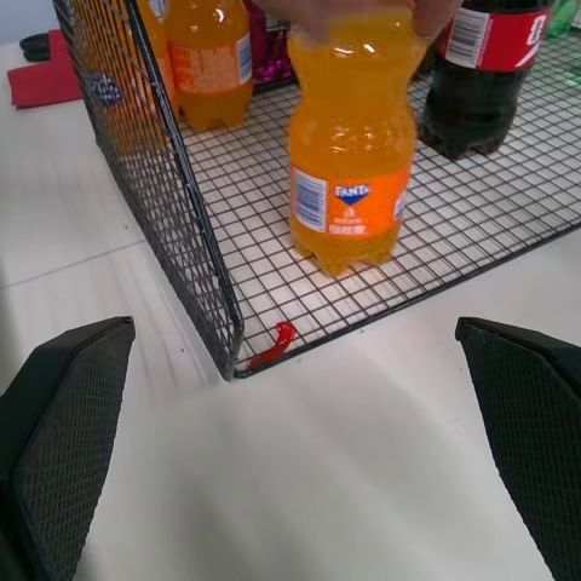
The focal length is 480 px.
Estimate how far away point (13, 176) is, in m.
0.365
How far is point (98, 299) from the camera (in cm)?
27.5
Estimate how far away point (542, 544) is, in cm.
7.4
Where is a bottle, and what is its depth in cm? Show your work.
Location: (349, 183)
Edge pixels: (289, 139), (415, 138)
Size in the image = sqrt((415 - 289)^2 + (139 - 138)^2) = 126 px
Real size: about 5.8 cm
Distance = focal length * real size / size in the image = 480 * 5.8 / 126 = 22.1 cm
